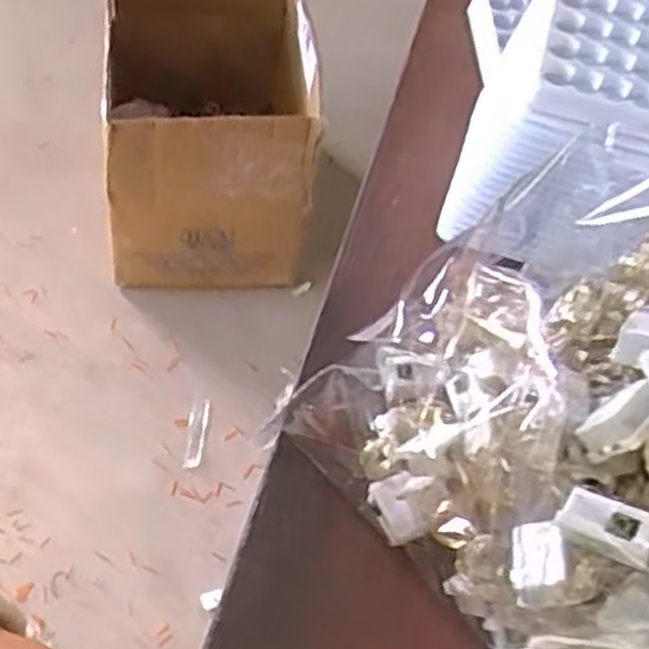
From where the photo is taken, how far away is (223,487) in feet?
3.648

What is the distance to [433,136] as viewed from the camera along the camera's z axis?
0.488m

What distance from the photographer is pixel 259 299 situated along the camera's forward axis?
129.1 centimetres

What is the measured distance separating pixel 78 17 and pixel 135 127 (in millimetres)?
529

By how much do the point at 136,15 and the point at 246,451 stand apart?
79.0cm

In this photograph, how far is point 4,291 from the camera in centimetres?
122.6

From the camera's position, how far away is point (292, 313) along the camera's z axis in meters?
1.290

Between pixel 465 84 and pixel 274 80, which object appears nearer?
pixel 465 84

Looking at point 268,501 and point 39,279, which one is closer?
point 268,501

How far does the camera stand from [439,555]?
13.85 inches

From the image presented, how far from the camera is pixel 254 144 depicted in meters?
1.092

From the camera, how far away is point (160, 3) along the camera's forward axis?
4.740ft

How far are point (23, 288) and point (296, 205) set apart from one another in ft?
1.402

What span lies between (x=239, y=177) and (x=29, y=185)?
1.426ft

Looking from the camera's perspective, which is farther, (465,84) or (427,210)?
(465,84)

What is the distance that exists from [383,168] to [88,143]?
1.018 metres

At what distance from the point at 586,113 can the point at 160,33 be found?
1.217 metres

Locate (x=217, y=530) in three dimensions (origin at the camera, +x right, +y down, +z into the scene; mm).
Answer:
(-141, 270, 1087)

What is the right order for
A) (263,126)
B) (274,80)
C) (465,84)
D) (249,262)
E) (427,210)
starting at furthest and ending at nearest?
(274,80)
(249,262)
(263,126)
(465,84)
(427,210)

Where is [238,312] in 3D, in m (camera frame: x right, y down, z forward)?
(-0.130, -0.016, 1.273)

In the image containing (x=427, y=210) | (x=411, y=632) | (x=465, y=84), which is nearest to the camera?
(x=411, y=632)

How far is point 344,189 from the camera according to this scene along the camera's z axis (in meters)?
1.464

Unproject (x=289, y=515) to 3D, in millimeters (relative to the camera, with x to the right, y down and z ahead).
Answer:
(-15, 80, 353)
